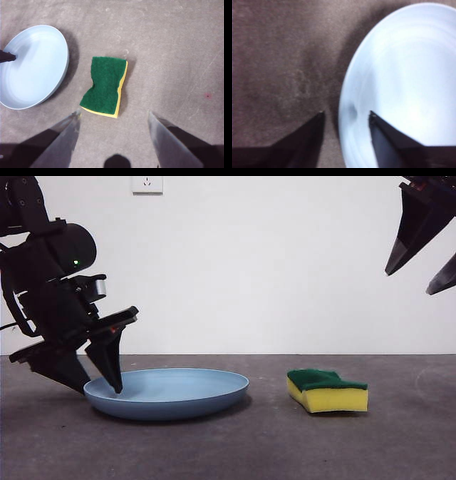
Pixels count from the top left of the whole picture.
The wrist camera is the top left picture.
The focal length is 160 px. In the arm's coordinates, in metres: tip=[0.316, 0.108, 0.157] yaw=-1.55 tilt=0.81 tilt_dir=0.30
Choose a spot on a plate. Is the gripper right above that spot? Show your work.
Plate: pixel (34, 66)
Where the gripper would land: (138, 132)
Gap right in the picture ≈ -0.236 m
Gap up in the picture ≈ 0.152 m
Picture right, in the arm's axes = (cos(yaw), sin(yaw)) = (cos(-1.55), sin(-1.55)) = (0.021, -1.000)
Picture up, in the arm's axes = (-sin(yaw), cos(yaw)) = (1.000, 0.021)
Move = gap right × picture right + gap up × picture up = -0.236 × (0.021, -1.000) + 0.152 × (1.000, 0.021) = (0.147, 0.239) m
Target = tip + move = (0.316, 0.108) + (0.147, 0.239) = (0.463, 0.347) m
Length of the move = √(0.147² + 0.239²) = 0.281 m
Lined up (within 0.02 m)? 0.281 ≥ 0.02, so no
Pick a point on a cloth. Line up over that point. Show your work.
Cloth: pixel (104, 85)
Where the gripper would land: (138, 132)
Gap right in the picture ≈ -0.051 m
Gap up in the picture ≈ 0.075 m
Picture right, in the arm's axes = (cos(yaw), sin(yaw)) = (cos(-1.55), sin(-1.55)) = (0.021, -1.000)
Picture up, in the arm's axes = (-sin(yaw), cos(yaw)) = (1.000, 0.021)
Move = gap right × picture right + gap up × picture up = -0.051 × (0.021, -1.000) + 0.075 × (1.000, 0.021) = (0.074, 0.053) m
Target = tip + move = (0.316, 0.108) + (0.074, 0.053) = (0.390, 0.161) m
Length of the move = √(0.074² + 0.053²) = 0.091 m
Lined up to begin with (within 0.02 m)? 0.091 ≥ 0.02, so no
